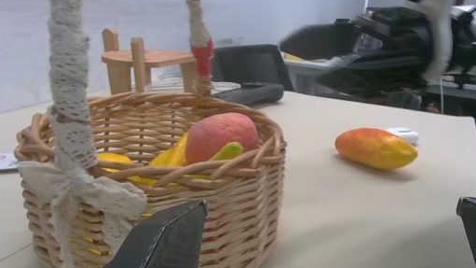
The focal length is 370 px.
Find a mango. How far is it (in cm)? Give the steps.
Position in the image: (375, 148)
Edges: (339, 136), (412, 160)
Apparent size = √((412 - 339)² + (160 - 136)²) = 77 px
Real size ≈ 10.9 cm
Depth = focal length × real size / apparent size = 370 × 10.9 / 77 = 52.4 cm
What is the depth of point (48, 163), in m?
0.185
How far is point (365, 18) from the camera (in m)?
0.294
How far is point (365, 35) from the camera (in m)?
0.297
